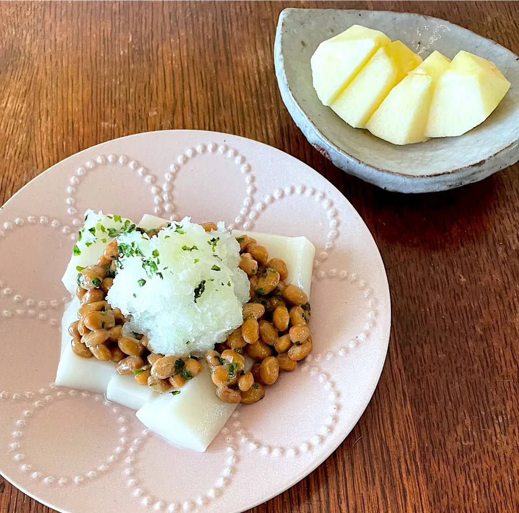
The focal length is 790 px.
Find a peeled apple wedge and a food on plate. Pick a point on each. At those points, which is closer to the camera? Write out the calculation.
Peeled apple wedge: at (409, 104), depth ≈ 43.7 cm
Food on plate: at (183, 319), depth ≈ 39.2 cm
Depths: 39.2 < 43.7
Closer: food on plate
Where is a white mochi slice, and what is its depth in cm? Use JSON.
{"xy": [187, 414], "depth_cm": 37.6}
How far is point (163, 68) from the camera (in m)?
0.533
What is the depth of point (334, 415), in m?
0.378
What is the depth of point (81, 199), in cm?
43.7
